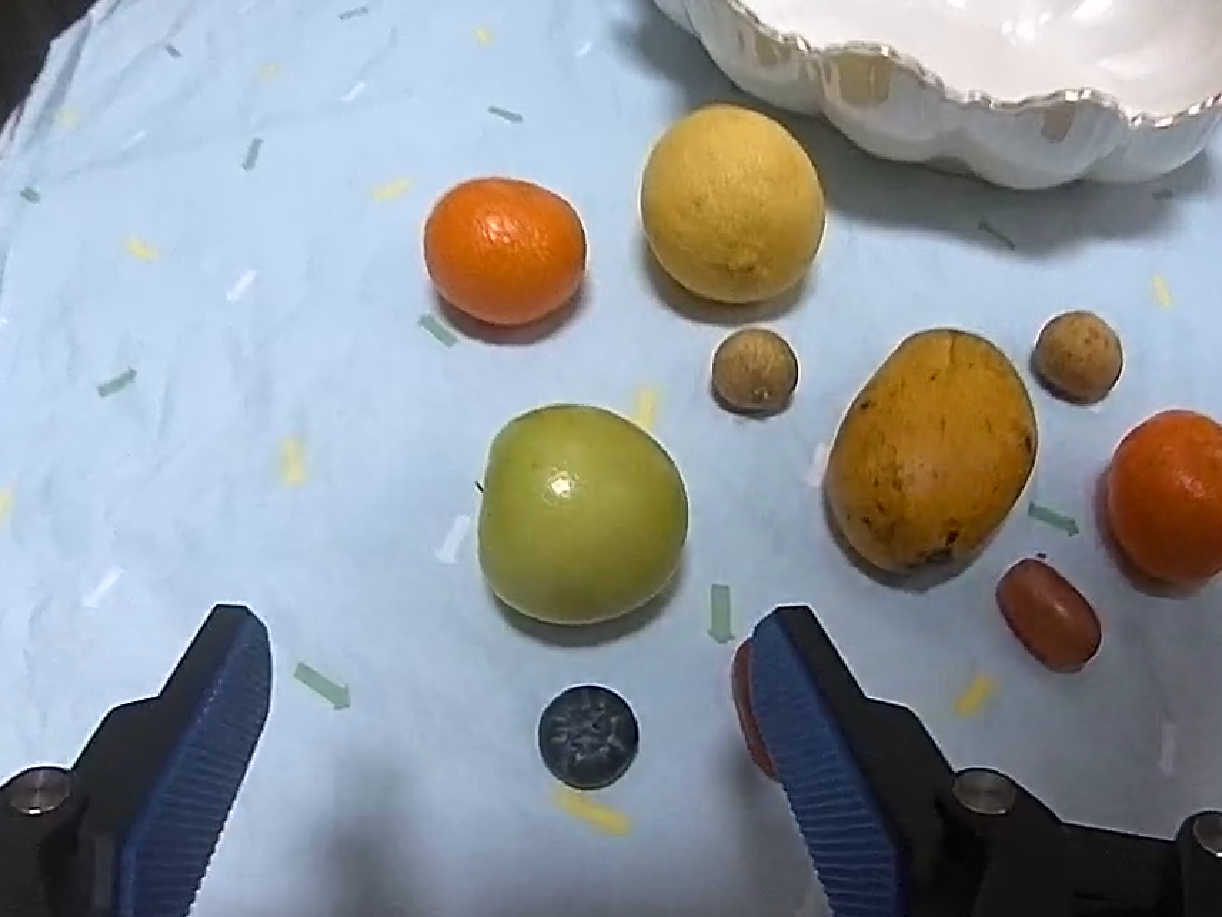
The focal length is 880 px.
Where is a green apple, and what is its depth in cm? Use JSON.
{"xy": [586, 502], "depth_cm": 17.2}
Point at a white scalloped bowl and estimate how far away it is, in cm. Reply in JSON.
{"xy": [965, 12], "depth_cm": 35.0}
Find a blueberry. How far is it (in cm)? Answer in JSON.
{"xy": [586, 733], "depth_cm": 17.2}
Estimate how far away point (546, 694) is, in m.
0.19
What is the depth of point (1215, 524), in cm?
16.2
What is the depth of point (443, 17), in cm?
37.7
